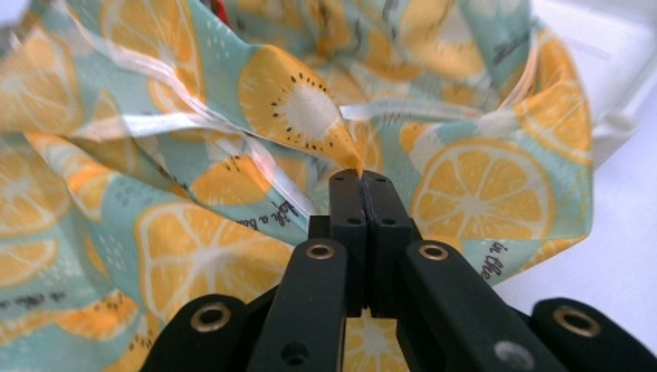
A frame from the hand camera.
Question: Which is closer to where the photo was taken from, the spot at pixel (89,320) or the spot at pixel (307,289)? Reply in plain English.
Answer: Going with the spot at pixel (307,289).

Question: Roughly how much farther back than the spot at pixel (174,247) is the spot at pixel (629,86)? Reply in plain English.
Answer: 4.2 inches behind.

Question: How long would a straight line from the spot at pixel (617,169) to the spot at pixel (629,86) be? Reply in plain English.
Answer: My estimate is 2.9 inches.

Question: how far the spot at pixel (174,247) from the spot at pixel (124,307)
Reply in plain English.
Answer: Best guess: 1.7 inches.

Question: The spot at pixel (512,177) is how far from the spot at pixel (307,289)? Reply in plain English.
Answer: Straight line: 3.6 inches.

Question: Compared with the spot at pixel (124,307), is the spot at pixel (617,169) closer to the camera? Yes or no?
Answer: No.

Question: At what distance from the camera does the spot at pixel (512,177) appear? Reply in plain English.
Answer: Its depth is about 4.6 inches.

